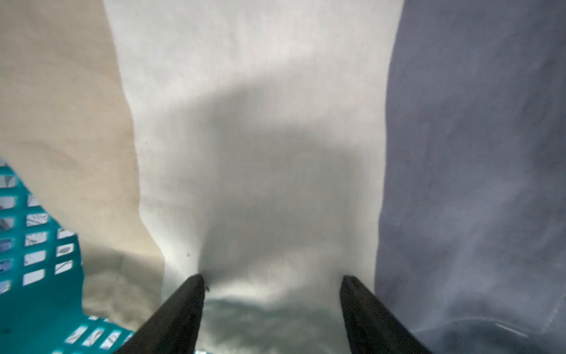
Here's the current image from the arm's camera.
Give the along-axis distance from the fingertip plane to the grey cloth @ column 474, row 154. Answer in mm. Around 17 mm to go.
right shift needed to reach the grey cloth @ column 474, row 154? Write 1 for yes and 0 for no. 1
